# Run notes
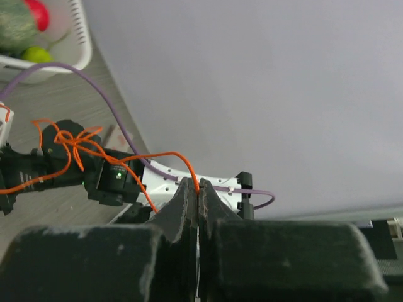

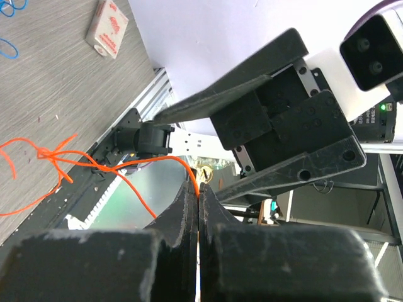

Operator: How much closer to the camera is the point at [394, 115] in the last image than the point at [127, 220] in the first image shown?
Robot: 471 mm
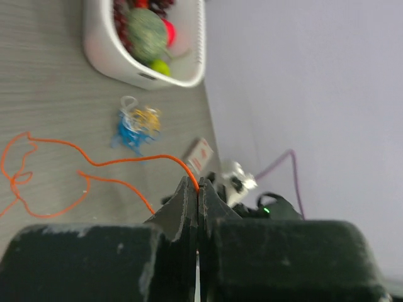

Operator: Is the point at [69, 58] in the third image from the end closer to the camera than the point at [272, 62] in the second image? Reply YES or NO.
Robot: NO
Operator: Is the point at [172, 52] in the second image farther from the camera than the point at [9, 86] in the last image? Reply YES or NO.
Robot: YES
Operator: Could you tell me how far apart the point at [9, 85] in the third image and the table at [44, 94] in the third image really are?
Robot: Approx. 57 mm
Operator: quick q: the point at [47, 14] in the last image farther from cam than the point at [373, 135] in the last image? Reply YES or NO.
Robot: NO
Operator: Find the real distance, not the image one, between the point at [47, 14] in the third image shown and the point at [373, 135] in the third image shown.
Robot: Approx. 839 mm
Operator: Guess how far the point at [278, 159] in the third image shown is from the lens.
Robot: Approx. 848 mm
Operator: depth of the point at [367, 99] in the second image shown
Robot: Approx. 188 mm
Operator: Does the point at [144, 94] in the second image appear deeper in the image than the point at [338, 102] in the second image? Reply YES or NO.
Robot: YES
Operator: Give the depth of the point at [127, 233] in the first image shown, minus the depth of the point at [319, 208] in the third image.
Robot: -772 mm
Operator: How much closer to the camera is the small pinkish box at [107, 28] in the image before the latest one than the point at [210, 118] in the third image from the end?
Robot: 291 mm
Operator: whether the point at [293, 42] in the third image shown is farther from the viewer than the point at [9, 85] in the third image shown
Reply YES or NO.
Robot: YES
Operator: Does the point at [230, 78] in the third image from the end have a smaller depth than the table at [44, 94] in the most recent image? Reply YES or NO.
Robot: NO
